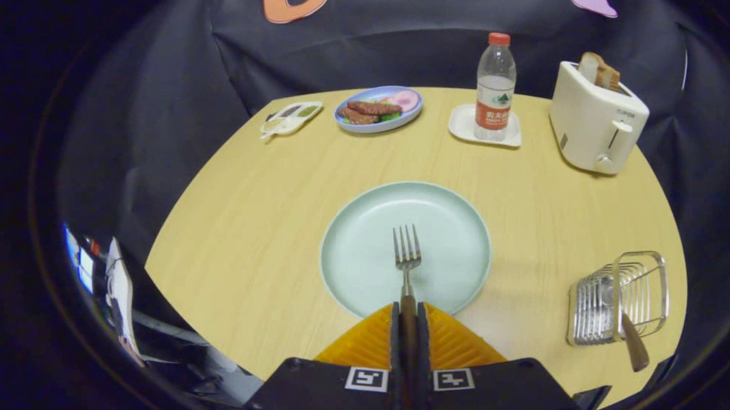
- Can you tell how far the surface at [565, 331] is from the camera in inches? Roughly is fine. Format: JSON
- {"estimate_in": 6}
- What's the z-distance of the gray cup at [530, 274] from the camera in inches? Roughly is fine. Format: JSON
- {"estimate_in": null}
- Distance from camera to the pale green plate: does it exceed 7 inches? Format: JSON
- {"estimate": true}
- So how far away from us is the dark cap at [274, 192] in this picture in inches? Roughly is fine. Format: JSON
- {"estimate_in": null}
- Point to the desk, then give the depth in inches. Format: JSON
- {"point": [265, 212], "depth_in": 17}
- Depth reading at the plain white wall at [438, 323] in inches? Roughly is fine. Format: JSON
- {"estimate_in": null}
